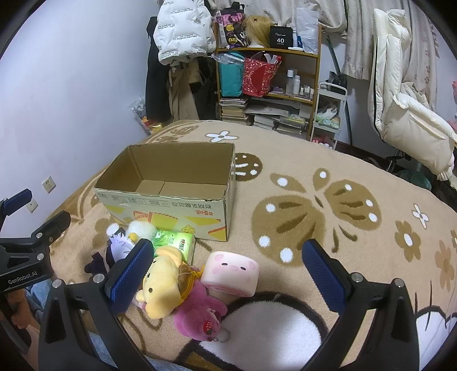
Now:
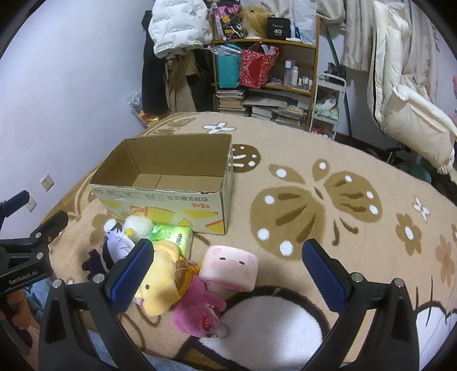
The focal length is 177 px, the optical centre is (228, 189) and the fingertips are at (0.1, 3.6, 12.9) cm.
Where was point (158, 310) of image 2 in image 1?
[160, 313]
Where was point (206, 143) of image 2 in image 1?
[210, 151]
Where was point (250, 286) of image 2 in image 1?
[251, 291]
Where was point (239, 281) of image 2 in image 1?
[240, 286]
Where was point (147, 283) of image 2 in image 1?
[150, 286]
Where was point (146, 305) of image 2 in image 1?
[148, 308]
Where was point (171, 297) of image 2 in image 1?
[173, 301]
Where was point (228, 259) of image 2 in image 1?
[229, 264]
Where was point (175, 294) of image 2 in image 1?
[177, 298]
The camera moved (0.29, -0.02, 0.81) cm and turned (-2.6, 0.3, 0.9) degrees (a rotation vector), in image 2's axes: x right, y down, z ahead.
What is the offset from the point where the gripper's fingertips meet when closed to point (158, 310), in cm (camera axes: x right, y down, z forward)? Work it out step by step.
In image 1: (160, 313)
Lens distortion: too large to triangulate
Estimated depth ≈ 16.3 cm
Right of the camera ≈ -8.4 cm
Down from the camera ≈ 14.5 cm
From the fingertips = (right, down, depth) - fingertips = (-8.4, 14.5, 16.3) - (0.1, 3.6, 12.9) = (-8.5, 10.9, 3.4) cm
Between the fingers? no
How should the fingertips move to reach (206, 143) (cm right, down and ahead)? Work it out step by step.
In image 1: (210, 151)
Lens distortion: small
Corrected for the turn = (210, 151) rotated by (2.6, -0.3, -0.9) degrees = (208, 143)
Parallax in x = 208 - 206 = 2 px, too small to triangulate
Estimated depth ≈ 32.8 cm
Right of the camera ≈ -4.1 cm
Down from the camera ≈ -8.9 cm
From the fingertips = (right, down, depth) - fingertips = (-4.1, -8.9, 32.8) - (0.1, 3.6, 12.9) = (-4.2, -12.5, 19.9) cm
Between the fingers? no
